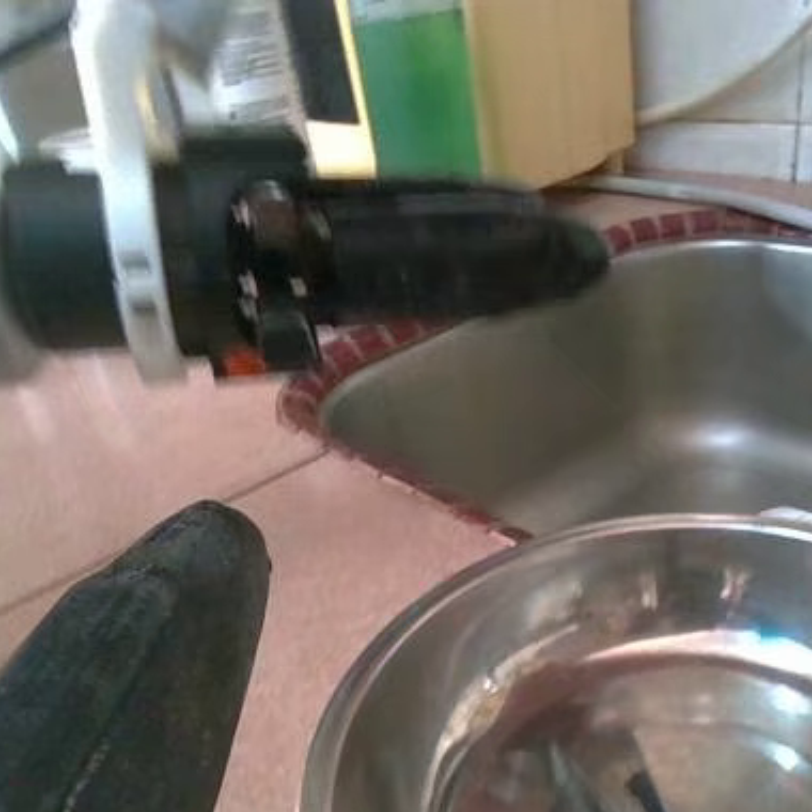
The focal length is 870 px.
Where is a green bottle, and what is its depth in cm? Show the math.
Pixel: (409, 41)
Edge pixels: (366, 95), (470, 80)
Size in pixels = sqrt((470 - 366)^2 + (95 - 80)^2) = 105 px
True size ≈ 5.5 cm
Distance = focal length * true size / size in pixels = 870 * 5.5 / 105 = 45.6 cm
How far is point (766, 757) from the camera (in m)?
0.184
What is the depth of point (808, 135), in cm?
55.1
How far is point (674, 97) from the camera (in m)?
0.607
